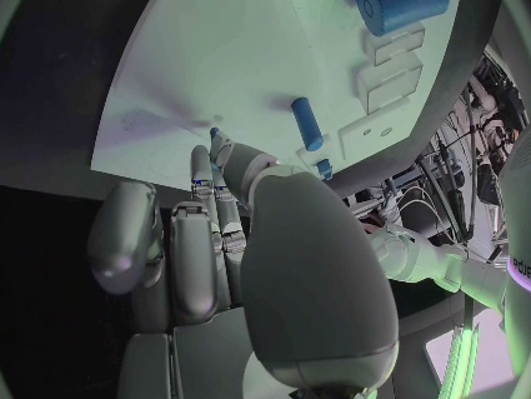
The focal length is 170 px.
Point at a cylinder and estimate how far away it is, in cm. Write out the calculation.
Pixel: (306, 120)
Edge pixels: (299, 99), (316, 149)
Size in the image = √((316 - 299)² + (149 - 99)²) = 53 px
Physical size ≈ 4.1 cm
Depth = focal length · physical size / size in the image = 170 · 4.1 / 53 = 13.2 cm
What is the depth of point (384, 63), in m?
0.103
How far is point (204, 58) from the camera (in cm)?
9.4
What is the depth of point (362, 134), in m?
0.220
